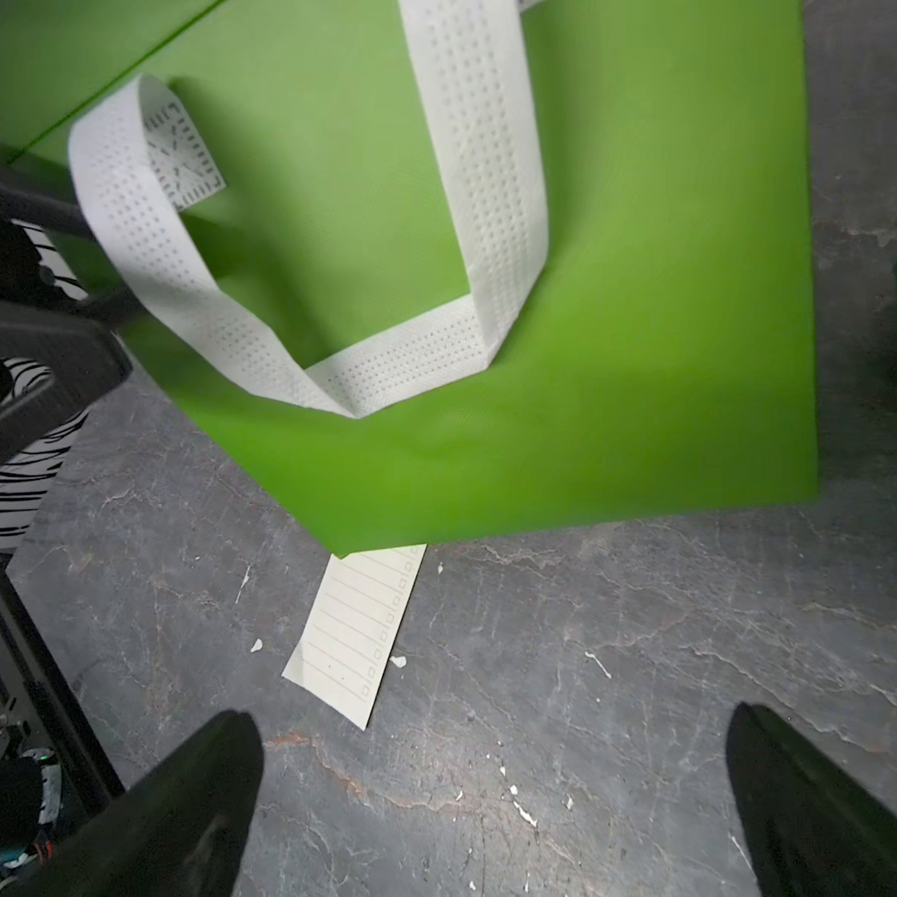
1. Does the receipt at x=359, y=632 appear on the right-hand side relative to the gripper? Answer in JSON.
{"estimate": false}
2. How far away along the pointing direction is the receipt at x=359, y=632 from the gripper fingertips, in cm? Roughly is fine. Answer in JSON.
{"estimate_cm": 16}
